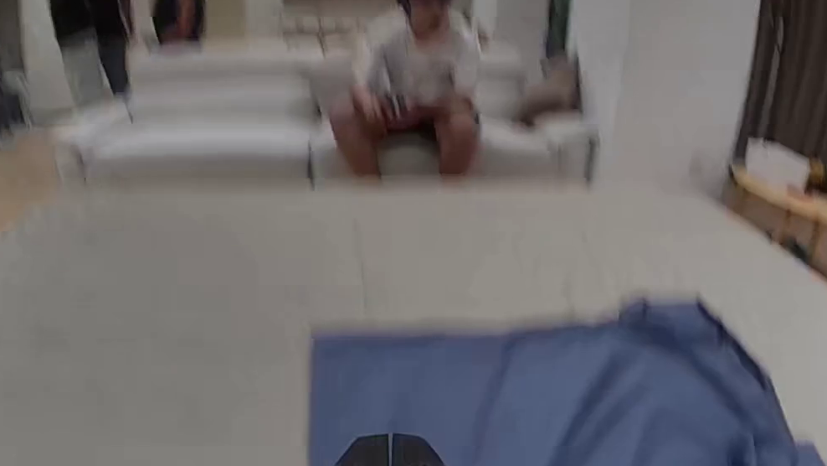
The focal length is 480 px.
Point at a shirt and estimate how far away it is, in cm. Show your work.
Position in the image: (405, 68)
Edge pixels: (363, 66), (479, 60)
Size in pixels = √((479 - 363)² + (66 - 60)²) = 116 px
True size ≈ 48.9 cm
Distance from the camera = focal length · true size / size in pixels = 480 · 48.9 / 116 = 202.3 cm
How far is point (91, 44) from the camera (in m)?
2.257
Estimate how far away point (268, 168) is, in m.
2.108
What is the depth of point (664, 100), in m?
1.954
